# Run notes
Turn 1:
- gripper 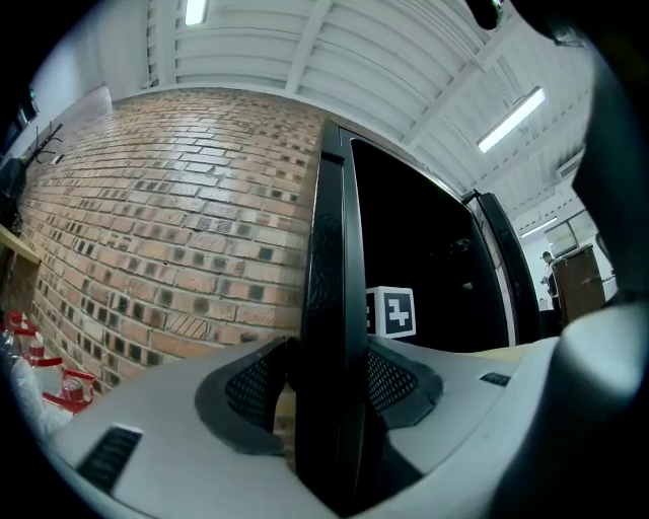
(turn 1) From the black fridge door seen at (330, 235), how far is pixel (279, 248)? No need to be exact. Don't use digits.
Thirty-nine centimetres

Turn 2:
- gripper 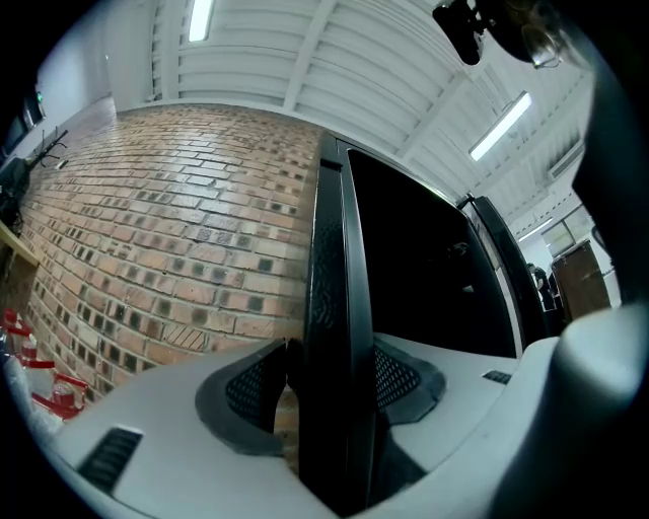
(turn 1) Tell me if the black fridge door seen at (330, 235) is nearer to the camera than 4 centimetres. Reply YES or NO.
NO

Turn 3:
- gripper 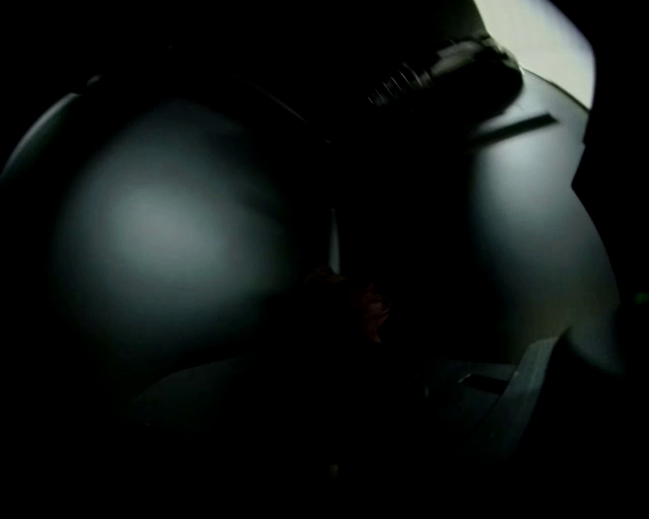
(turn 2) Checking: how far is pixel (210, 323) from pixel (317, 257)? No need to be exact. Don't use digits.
Forty centimetres

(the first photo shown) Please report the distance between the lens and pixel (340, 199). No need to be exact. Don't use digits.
Eleven centimetres

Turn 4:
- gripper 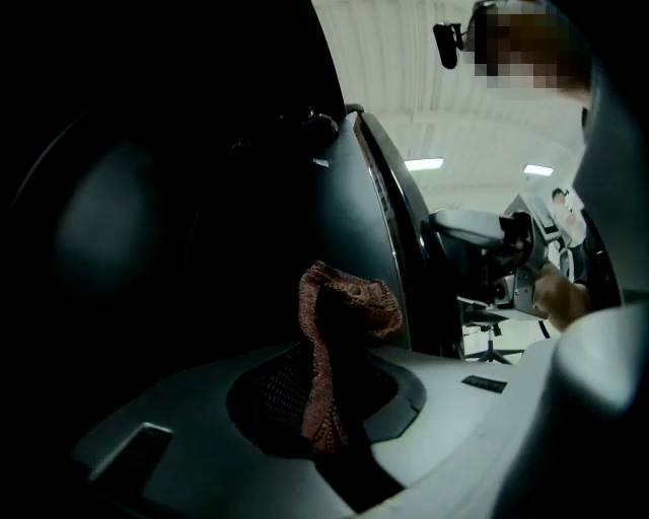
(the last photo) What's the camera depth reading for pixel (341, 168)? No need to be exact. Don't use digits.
Nineteen centimetres

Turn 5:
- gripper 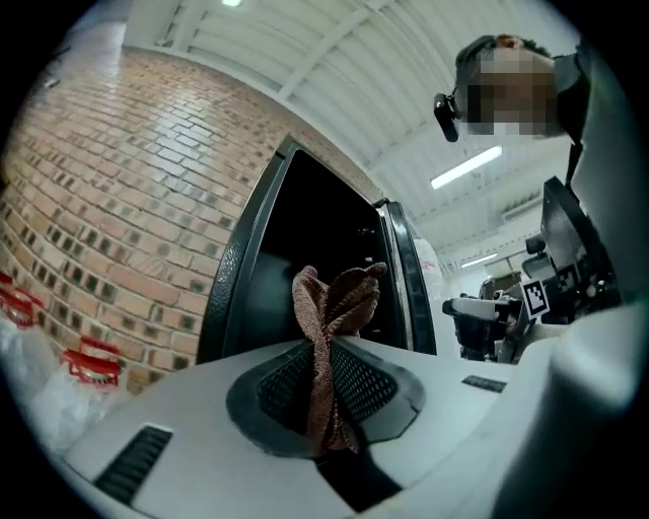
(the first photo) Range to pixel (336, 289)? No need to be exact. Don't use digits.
Nine centimetres

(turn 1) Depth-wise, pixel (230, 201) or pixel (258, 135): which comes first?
Pixel (230, 201)

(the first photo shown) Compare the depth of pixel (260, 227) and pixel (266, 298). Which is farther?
Pixel (260, 227)

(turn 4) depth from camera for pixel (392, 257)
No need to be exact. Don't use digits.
Fourteen centimetres

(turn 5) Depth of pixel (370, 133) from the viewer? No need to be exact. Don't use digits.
One hundred sixty-four centimetres

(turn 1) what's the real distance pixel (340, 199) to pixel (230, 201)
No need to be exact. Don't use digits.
Fifty centimetres

